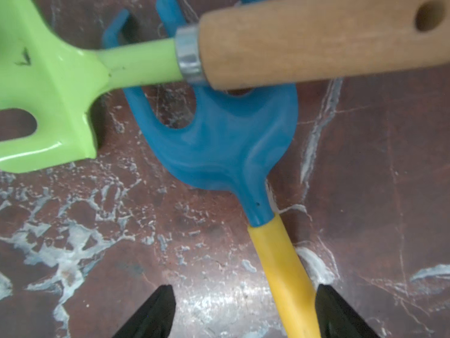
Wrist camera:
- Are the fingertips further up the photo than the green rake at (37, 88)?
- no
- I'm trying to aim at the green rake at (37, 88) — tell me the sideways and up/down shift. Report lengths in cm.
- 9 centimeters to the left and 8 centimeters up
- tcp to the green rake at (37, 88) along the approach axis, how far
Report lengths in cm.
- 3 centimeters
